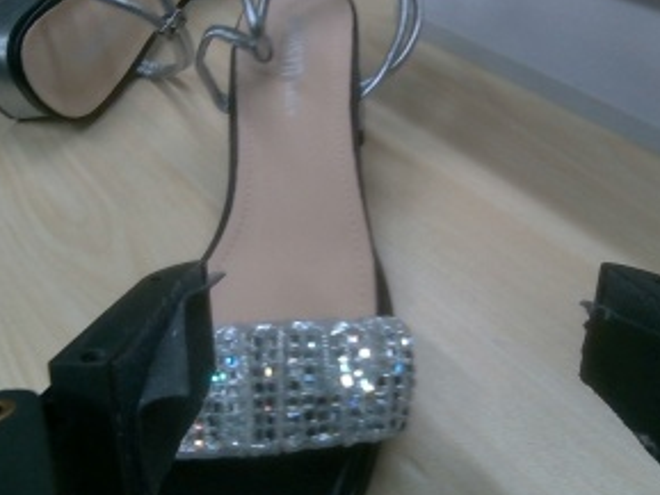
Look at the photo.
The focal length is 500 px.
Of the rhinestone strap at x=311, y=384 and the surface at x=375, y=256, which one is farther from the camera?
The surface at x=375, y=256
